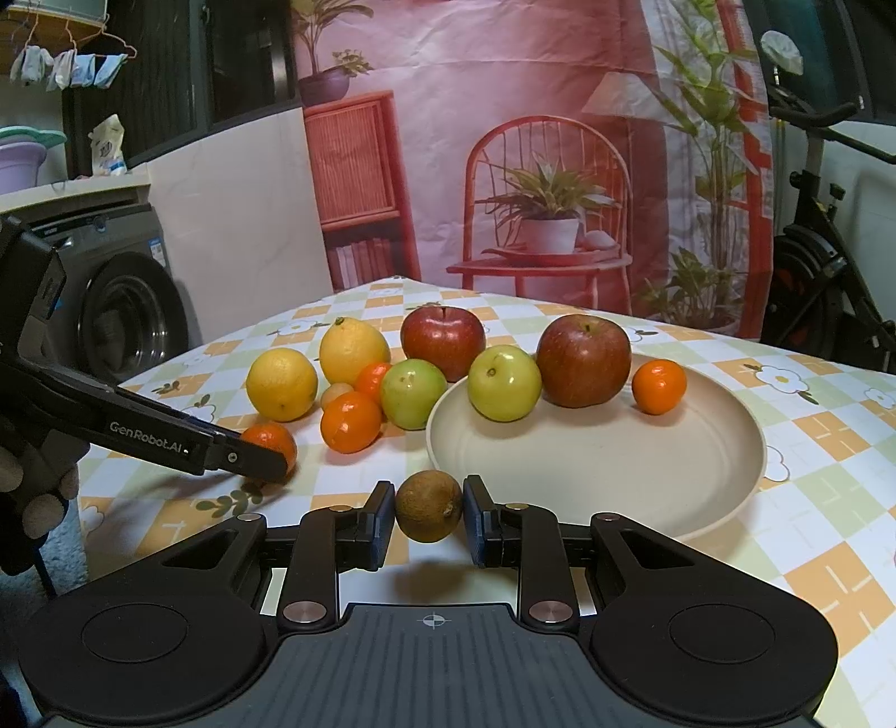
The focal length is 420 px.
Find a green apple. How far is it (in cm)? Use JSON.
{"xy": [504, 381], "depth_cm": 24.8}
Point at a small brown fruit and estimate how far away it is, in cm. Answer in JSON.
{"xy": [429, 512], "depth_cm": 13.4}
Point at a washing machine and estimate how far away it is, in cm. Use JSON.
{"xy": [129, 314], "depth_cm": 105.2}
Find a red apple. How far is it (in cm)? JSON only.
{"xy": [582, 367], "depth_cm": 24.2}
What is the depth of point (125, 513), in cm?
22.1
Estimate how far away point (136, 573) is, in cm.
5.5
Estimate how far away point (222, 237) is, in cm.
117.4
